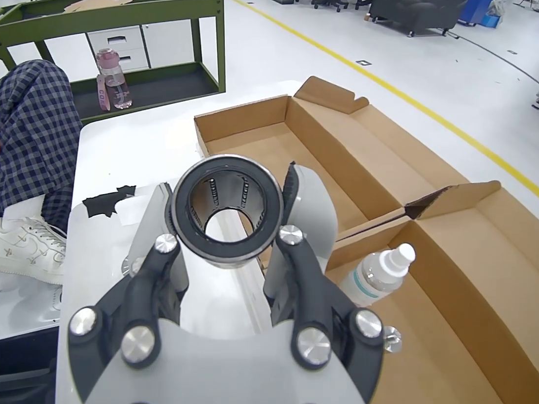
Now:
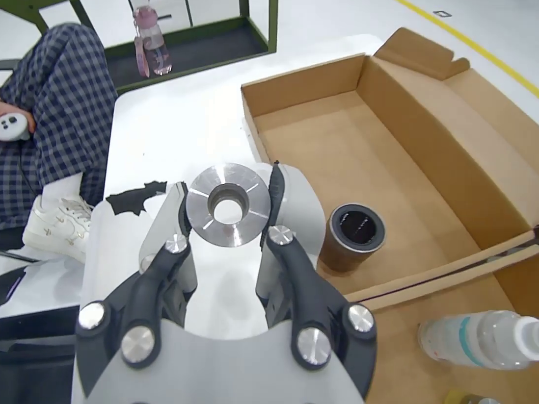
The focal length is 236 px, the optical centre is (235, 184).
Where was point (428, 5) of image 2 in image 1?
[352, 55]
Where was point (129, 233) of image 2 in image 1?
[101, 236]
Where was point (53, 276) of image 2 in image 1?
[8, 304]
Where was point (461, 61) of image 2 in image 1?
[361, 99]
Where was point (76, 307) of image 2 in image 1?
[33, 332]
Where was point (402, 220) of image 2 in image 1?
hidden
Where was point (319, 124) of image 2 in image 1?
[257, 147]
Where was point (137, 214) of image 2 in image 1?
[109, 216]
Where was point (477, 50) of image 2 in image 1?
[392, 91]
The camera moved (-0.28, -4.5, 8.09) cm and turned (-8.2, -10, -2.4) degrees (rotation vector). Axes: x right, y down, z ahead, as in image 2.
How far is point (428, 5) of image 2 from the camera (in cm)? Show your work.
Match in image 1: (352, 55)
Lens distortion: too large to triangulate
Depth by eye ≈ 181.5 cm
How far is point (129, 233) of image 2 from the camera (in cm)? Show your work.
Match in image 1: (101, 236)
Lens distortion: small
Without the rotation = (101, 236) rotated by (8.2, 10, 2.4) degrees = (152, 194)
Shift in y = 194 - 233 = -39 px
Pixels from centre = 194 - 184 = 10 px
Depth = (focal length × move down - pixels from centre × move ahead) / shift = (236 × (-4.5) - 10 × 8.09) / (-39) = (-1062 - 80.9) / (-39) = -1142.9 / (-39) = 29.3 cm
